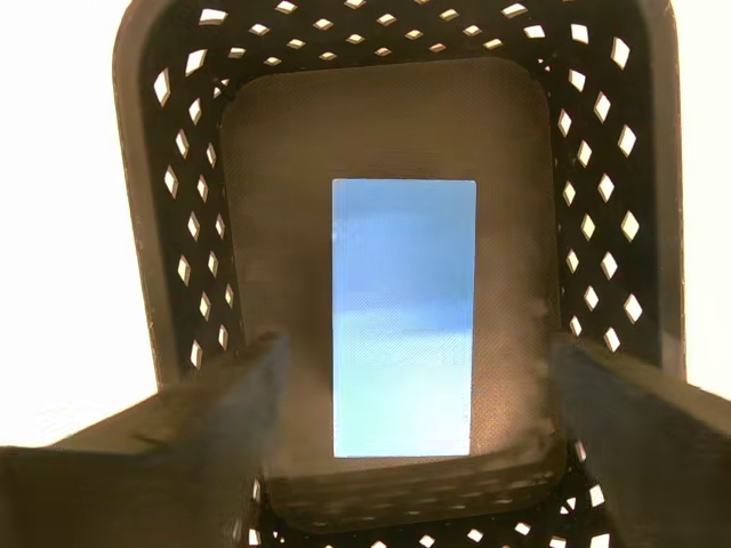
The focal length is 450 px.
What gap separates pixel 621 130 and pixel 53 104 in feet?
0.600

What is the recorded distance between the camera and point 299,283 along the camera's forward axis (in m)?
0.168

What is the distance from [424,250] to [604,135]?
66 mm

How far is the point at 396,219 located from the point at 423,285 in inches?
0.79

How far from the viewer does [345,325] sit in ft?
0.419

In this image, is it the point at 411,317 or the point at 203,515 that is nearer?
the point at 203,515

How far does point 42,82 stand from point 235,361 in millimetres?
136

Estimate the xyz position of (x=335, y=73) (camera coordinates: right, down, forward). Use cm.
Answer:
(-1.4, -7.3, 15.9)

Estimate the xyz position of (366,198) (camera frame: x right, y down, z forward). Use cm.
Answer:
(-0.2, -2.2, 12.6)

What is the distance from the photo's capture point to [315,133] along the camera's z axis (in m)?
0.162

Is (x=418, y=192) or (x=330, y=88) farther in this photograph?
(x=330, y=88)

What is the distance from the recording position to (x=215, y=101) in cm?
15.0

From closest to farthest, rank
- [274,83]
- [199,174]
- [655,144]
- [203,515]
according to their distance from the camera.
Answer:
[203,515], [655,144], [199,174], [274,83]

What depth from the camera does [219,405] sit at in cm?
7.1

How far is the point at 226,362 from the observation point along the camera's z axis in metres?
0.086

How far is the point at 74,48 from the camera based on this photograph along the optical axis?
151 millimetres

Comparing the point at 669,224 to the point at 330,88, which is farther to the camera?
the point at 330,88

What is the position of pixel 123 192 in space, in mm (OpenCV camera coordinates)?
(-88, -30, 156)

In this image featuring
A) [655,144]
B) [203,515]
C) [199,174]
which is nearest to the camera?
[203,515]

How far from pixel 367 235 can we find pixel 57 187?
4.49 inches

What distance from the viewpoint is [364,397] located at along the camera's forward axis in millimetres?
130

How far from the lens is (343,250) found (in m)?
0.126

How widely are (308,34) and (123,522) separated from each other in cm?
13.2
